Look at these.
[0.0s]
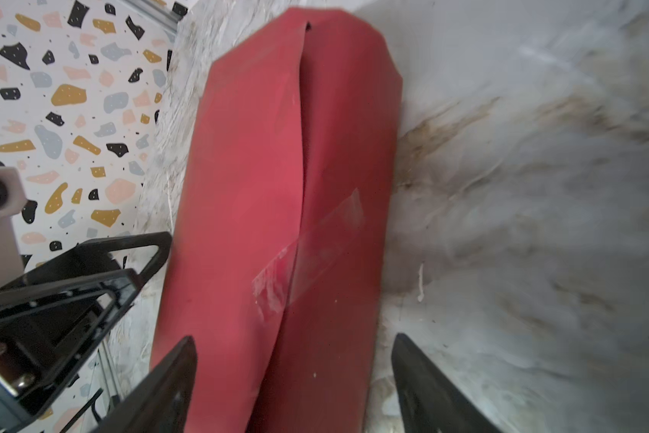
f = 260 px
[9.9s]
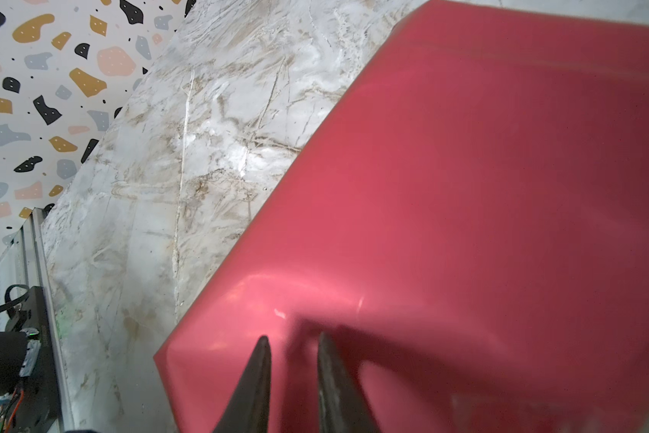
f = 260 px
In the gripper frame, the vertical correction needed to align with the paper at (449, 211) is two inches up.
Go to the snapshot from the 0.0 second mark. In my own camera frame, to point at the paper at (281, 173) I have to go up.
